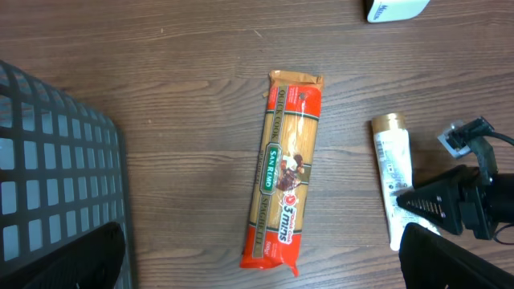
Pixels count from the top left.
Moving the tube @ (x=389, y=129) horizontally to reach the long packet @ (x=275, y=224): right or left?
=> left
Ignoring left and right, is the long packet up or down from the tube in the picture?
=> down
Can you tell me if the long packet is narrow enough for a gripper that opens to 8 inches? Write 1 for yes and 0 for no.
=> 1
